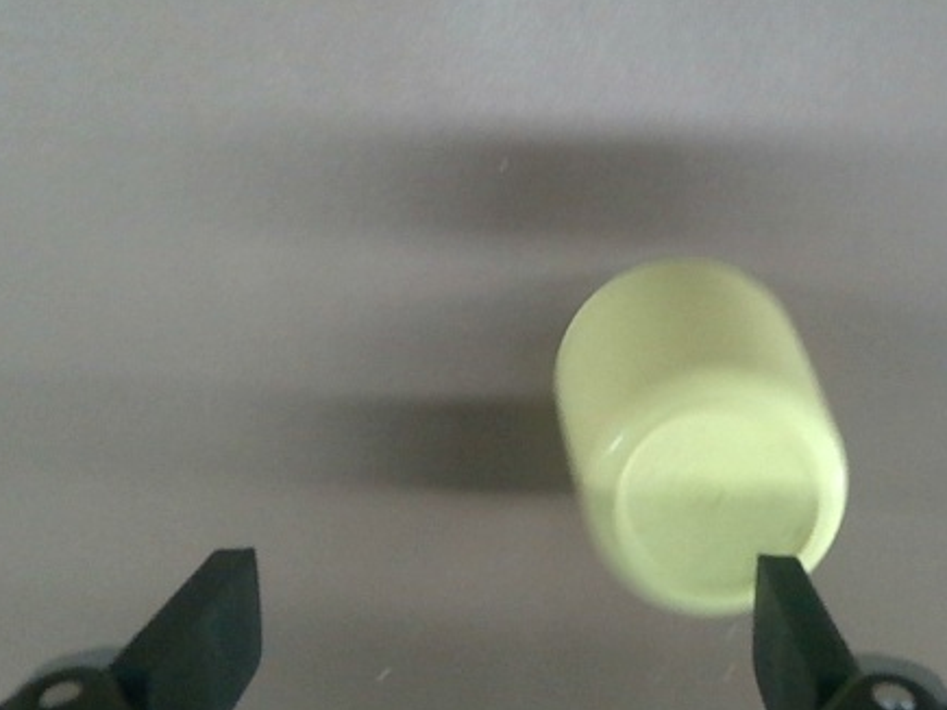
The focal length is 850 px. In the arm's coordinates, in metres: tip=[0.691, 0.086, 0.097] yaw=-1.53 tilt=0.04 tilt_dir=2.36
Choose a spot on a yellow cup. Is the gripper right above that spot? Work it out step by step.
Yellow cup: at (704, 445)
Where the gripper would land: (544, 413)
Gap right in the image ~ 0.039 m
Gap up in the image ~ 0.020 m, after correcting for the viewing angle (in raw pixels, the point is below the landing spot)
Image right, in the arm's axes = (cos(yaw), sin(yaw)) = (cos(-1.53), sin(-1.53)) = (0.041, -0.999)
Image up, in the arm's axes = (-sin(yaw), cos(yaw)) = (0.999, 0.041)
Move = gap right * image right + gap up * image up = 0.039 * (0.041, -0.999) + 0.020 * (0.999, 0.041) = (0.022, -0.038) m
Target = tip + move = (0.691, 0.086) + (0.022, -0.038) = (0.713, 0.048) m
Distance to move = sqrt(0.022**2 + (-0.038)**2) = 0.044 m
Lined up (within 0.02 m)? 0.044 >= 0.02, so no
